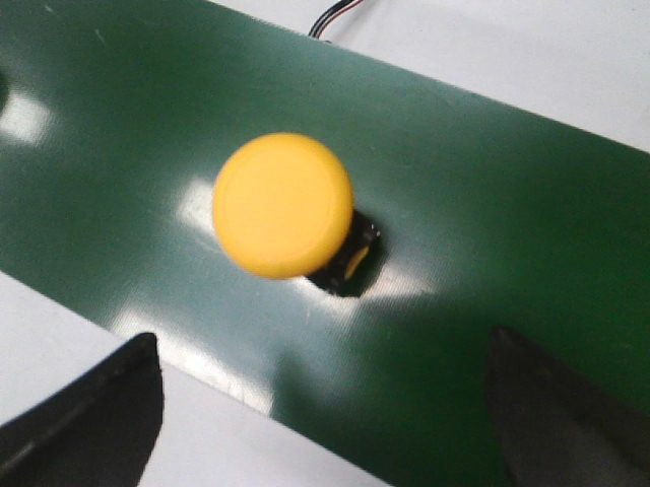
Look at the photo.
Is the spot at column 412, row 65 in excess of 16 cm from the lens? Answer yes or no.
Yes.
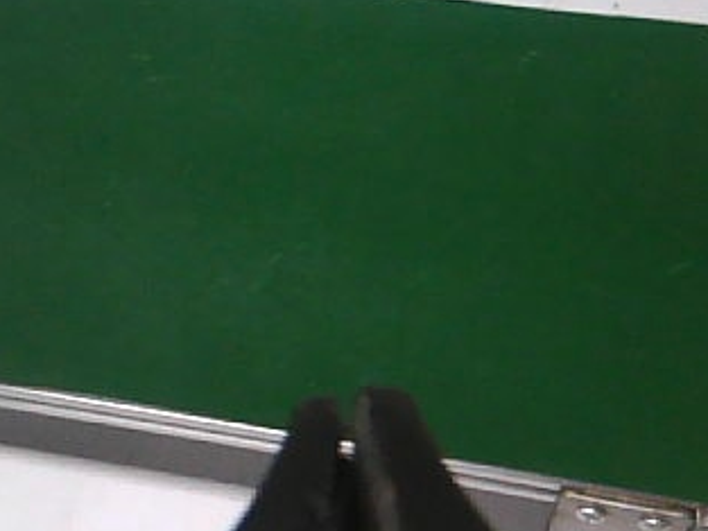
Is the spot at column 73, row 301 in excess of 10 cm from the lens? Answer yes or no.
Yes.
